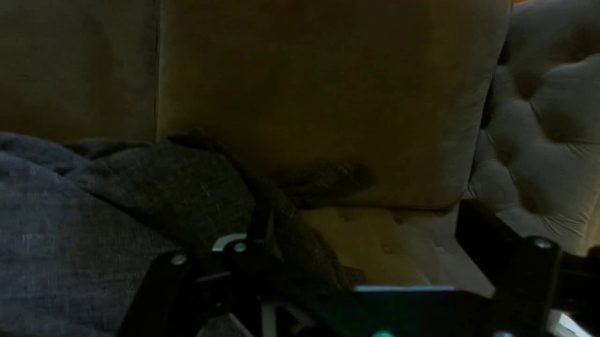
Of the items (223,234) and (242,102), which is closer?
(223,234)

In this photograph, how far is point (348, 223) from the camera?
84.3cm

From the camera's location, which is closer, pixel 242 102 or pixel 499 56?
pixel 242 102

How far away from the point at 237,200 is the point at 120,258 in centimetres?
22.1

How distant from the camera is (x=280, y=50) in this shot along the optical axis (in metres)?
0.72

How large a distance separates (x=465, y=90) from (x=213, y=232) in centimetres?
67.7

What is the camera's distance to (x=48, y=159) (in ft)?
2.12

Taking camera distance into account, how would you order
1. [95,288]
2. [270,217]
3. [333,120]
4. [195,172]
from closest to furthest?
[270,217]
[95,288]
[195,172]
[333,120]

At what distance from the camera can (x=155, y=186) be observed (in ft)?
2.08

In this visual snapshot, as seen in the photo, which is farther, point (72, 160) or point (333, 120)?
point (333, 120)

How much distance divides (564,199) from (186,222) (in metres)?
0.76

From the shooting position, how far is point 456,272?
31.17 inches

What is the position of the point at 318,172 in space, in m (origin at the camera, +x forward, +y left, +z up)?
(0.796, -0.042, -0.005)

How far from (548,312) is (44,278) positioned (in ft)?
2.15

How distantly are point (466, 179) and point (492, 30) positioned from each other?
0.37 m

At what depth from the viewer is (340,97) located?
775mm

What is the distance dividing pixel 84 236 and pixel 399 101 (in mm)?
691

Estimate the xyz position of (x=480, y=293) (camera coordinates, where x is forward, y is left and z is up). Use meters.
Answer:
(0.757, -0.394, -0.271)

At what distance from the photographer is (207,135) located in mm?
715

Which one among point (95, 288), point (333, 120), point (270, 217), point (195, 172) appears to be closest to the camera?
point (270, 217)

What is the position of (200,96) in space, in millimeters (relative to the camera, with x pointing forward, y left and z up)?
(723, 211, 155)

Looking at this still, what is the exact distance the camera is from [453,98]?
84.1cm

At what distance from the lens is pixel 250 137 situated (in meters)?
0.77
